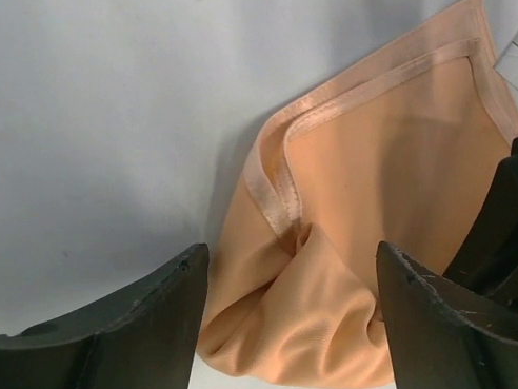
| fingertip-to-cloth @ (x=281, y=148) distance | 4.3 centimeters |
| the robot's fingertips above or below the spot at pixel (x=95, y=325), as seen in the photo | above |
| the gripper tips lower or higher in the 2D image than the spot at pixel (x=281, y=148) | lower |
